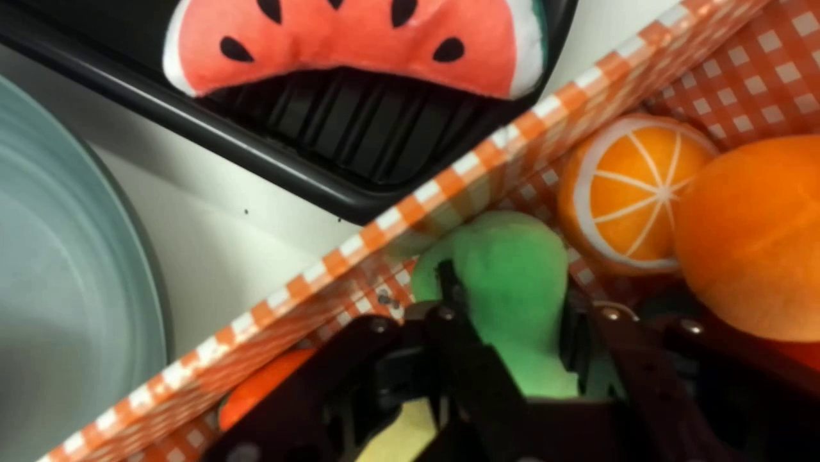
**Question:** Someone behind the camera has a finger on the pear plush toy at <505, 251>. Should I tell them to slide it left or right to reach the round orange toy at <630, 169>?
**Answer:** right

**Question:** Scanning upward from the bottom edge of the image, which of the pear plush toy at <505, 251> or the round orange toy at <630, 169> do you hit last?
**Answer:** the round orange toy

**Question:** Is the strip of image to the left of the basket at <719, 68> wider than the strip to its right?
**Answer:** yes

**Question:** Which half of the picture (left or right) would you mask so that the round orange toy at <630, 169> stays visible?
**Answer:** left

